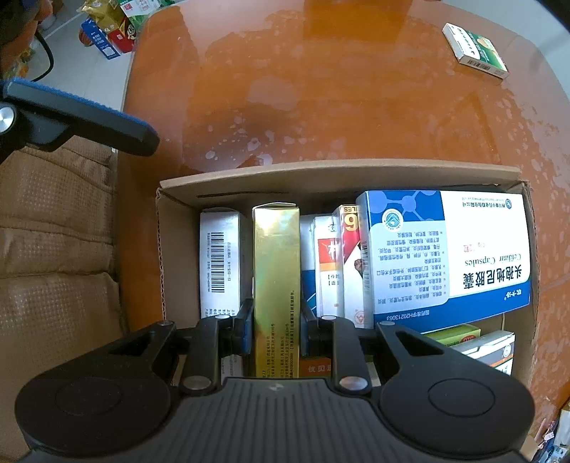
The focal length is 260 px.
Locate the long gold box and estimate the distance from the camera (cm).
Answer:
(276, 270), 12.3 cm

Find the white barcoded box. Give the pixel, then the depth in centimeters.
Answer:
(218, 260), 15.6 centimeters

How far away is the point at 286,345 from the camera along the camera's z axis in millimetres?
120

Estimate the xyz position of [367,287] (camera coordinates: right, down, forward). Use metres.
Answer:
(0.046, 0.024, 0.130)

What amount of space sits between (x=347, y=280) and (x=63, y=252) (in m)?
0.208

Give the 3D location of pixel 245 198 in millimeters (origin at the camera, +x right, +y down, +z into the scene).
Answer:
(-19, -25, 151)

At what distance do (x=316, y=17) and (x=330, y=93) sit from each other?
0.135m

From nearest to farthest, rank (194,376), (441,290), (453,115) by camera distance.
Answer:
(194,376), (441,290), (453,115)

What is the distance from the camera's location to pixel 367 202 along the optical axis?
125 millimetres

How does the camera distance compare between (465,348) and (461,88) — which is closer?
(465,348)

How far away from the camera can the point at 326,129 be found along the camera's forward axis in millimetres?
232

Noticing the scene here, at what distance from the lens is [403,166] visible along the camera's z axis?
11.6cm

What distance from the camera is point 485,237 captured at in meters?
0.122

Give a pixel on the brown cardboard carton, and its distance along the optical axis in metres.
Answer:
(342,175), 0.125 metres

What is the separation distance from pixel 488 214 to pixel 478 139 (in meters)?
0.172

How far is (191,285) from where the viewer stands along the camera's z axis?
0.148 meters

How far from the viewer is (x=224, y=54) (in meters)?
0.248

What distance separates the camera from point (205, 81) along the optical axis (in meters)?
0.246

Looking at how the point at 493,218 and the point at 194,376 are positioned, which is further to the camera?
the point at 493,218

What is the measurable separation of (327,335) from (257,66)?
0.274 metres
